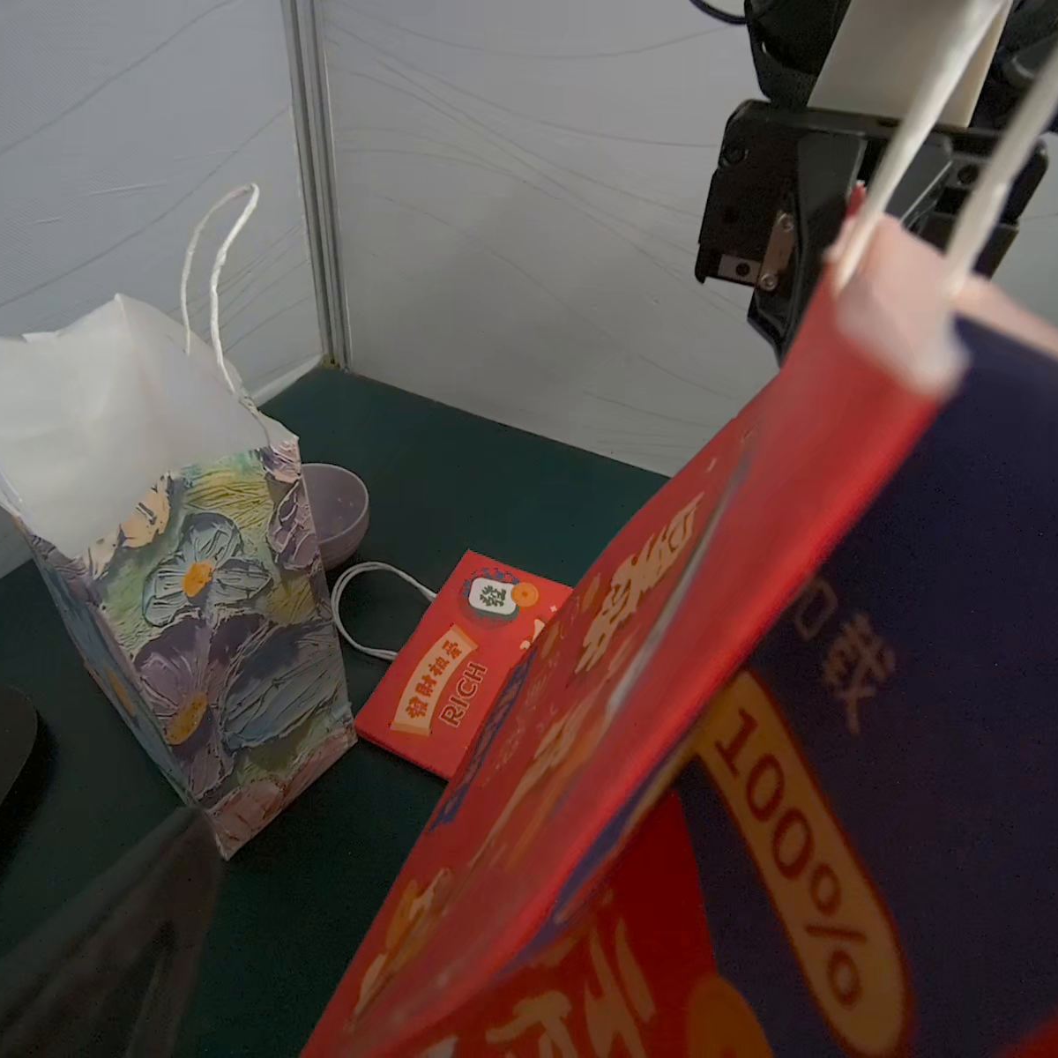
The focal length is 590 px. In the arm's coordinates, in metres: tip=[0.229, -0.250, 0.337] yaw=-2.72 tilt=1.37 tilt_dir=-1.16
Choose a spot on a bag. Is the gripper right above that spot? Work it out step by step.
Bag: at (115, 435)
Going straight down, the gripper lands: below the picture
Gap right in the picture ≈ -0.248 m
Gap up in the picture ≈ 0.292 m
Picture right, in the arm's axes = (cos(yaw), sin(yaw)) = (cos(-2.72), sin(-2.72)) = (-0.912, -0.409)
Picture up, in the arm's axes = (-sin(yaw), cos(yaw)) = (0.409, -0.912)
Move = gap right × picture right + gap up × picture up = -0.248 × (-0.912, -0.409) + 0.292 × (0.409, -0.912) = (0.346, -0.165) m
Goal = tip + move = (0.229, -0.250) + (0.346, -0.165) = (0.575, -0.415) m
Length of the move = √(0.346² + (-0.165)²) = 0.383 m
Lined up (within 0.02 m)? 0.383 ≥ 0.02, so no
